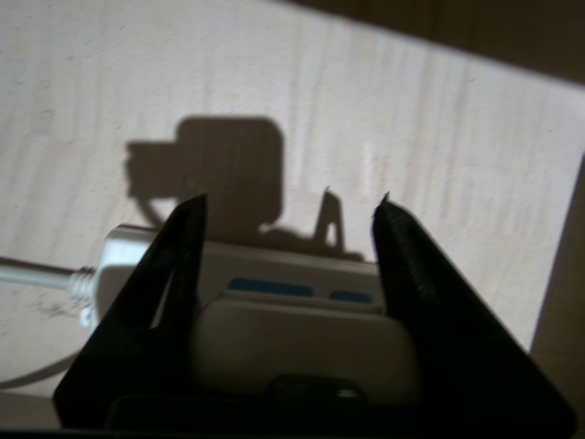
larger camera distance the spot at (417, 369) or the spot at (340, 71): The spot at (340, 71).
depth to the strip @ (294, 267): 17.4 cm.
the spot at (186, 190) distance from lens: 17.3 cm.
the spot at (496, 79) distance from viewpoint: 19.3 cm.
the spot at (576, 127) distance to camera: 20.3 cm.
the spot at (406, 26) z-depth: 18.1 cm.
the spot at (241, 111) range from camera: 17.2 cm.
